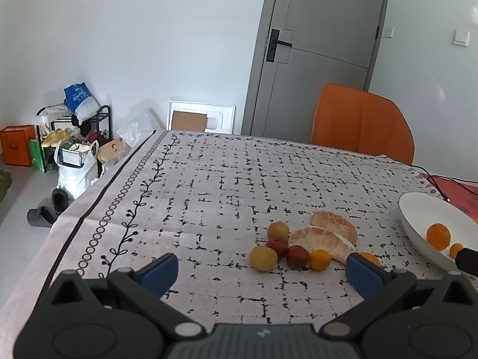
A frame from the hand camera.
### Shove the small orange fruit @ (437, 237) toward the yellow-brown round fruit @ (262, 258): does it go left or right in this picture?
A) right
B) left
B

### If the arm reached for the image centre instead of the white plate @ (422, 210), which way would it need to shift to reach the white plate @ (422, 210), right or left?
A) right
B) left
A

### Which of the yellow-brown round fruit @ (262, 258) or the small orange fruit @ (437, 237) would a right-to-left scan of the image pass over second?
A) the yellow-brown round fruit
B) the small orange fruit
A

